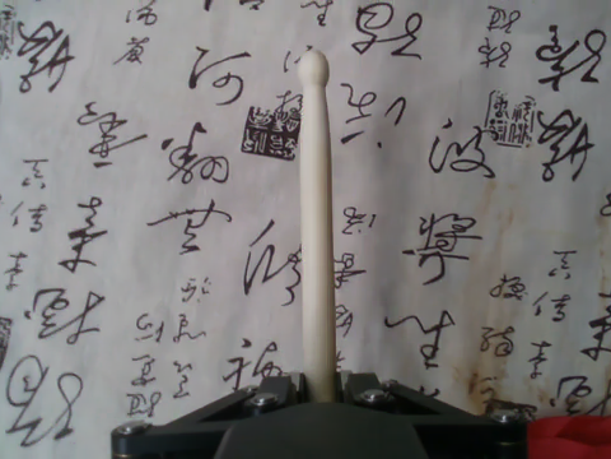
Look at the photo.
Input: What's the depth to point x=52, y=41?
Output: It's roughly 0.337 m from the lens.
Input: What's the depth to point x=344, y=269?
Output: It's roughly 0.332 m from the lens.
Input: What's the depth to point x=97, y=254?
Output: It's roughly 0.335 m from the lens.
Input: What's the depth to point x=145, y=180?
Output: It's roughly 0.333 m from the lens.
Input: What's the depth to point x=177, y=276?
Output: It's roughly 0.334 m from the lens.
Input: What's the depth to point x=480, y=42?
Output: It's roughly 0.332 m from the lens.
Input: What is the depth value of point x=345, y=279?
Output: About 0.332 m.
